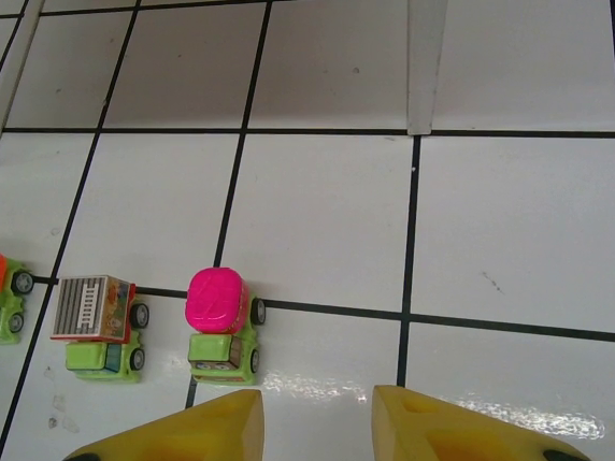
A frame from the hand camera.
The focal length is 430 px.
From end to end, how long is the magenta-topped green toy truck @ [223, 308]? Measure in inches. approximately 2.1 inches
